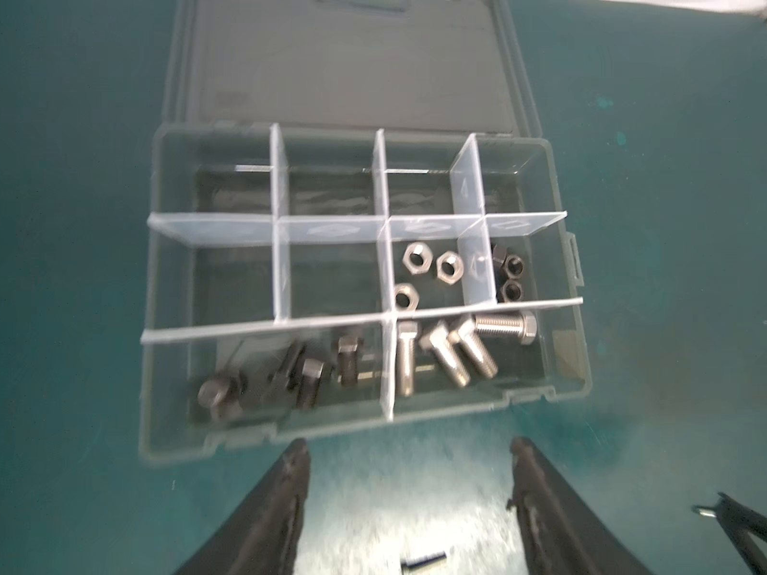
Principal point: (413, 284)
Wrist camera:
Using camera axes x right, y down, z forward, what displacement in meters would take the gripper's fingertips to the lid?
(-0.052, -0.238, 0.210)
